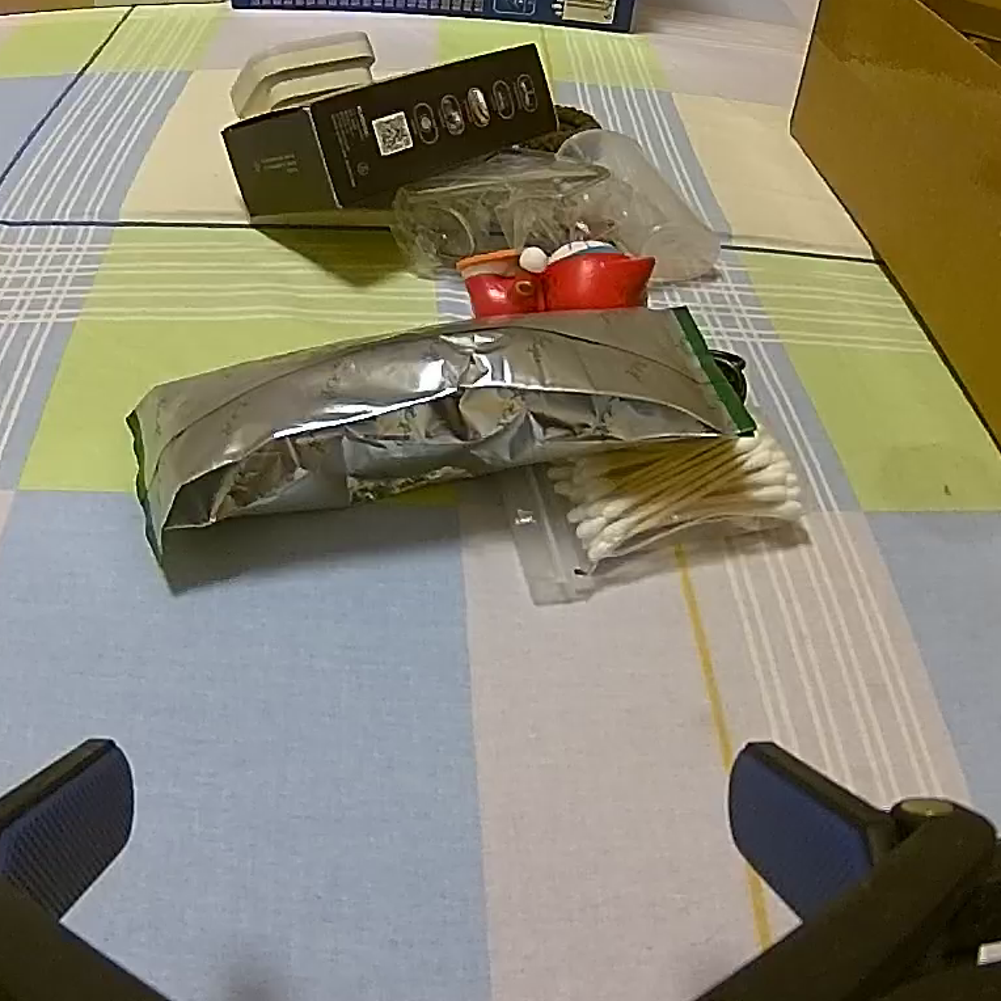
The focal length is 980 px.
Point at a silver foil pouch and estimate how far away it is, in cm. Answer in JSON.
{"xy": [354, 419], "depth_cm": 27.0}
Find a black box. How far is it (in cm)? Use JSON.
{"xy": [346, 148], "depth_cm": 36.3}
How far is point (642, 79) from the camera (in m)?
0.567
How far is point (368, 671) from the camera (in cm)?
27.2
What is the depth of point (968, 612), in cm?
30.0
